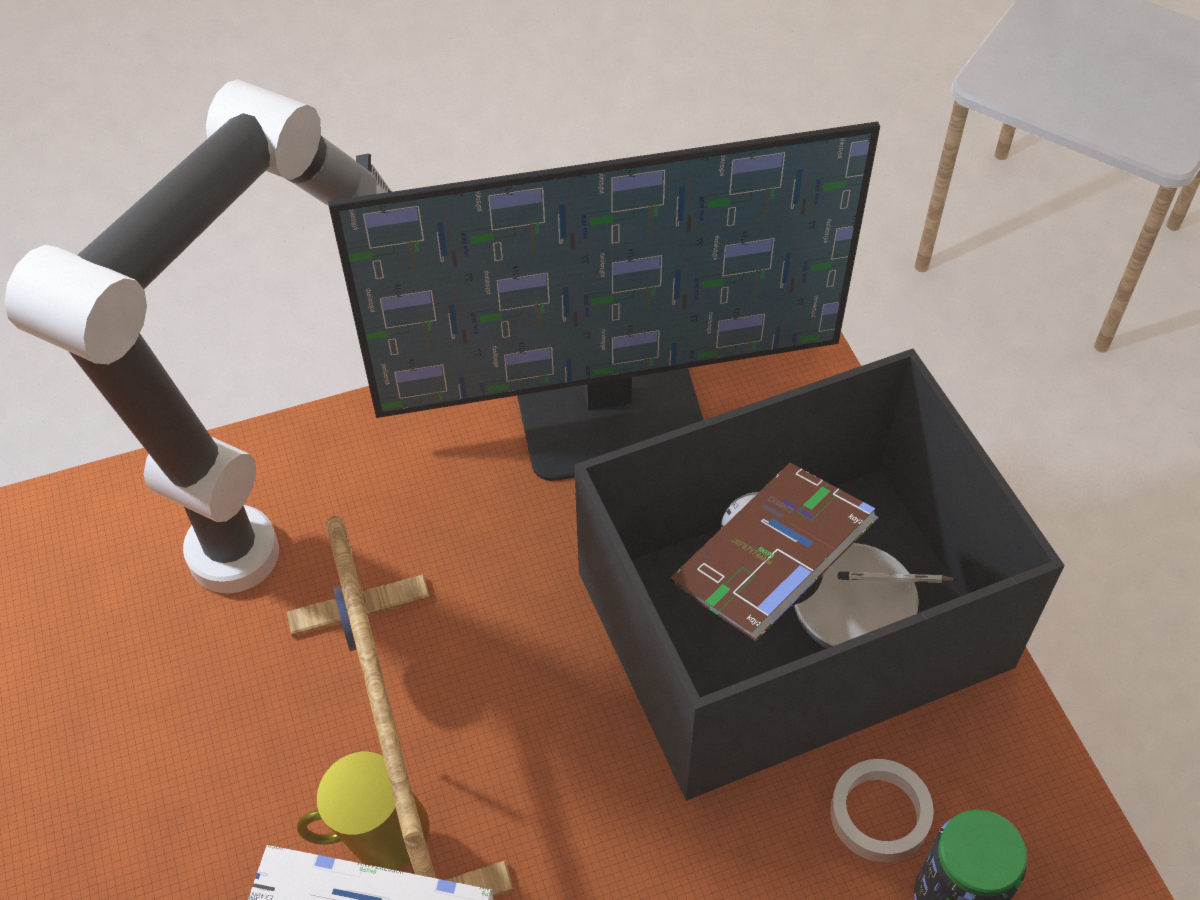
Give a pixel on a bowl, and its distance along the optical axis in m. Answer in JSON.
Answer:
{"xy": [857, 598], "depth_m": 1.667}

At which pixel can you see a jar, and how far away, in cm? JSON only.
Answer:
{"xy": [973, 860], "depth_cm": 135.6}

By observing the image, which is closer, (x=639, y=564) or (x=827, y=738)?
(x=827, y=738)

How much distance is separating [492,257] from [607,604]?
394 millimetres

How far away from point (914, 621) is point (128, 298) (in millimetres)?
783

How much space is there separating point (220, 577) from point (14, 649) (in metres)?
0.242

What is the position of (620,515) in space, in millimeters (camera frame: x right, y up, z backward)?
(23, -72, -1617)

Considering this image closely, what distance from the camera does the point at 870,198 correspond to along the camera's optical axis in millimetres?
3045

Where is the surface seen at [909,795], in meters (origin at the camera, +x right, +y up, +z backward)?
(0.324, -0.362, -1.534)

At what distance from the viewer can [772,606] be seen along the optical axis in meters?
1.428

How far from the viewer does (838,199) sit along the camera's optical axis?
1.587 m

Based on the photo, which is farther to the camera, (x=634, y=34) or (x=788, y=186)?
(x=634, y=34)

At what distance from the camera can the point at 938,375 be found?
2.772 m

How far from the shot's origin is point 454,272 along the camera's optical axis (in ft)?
5.125

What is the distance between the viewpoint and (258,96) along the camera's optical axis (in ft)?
4.898

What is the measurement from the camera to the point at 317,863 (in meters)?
1.187

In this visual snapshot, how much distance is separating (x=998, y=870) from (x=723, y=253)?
701 mm

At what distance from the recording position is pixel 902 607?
1637mm

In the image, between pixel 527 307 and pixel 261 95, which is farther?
pixel 527 307
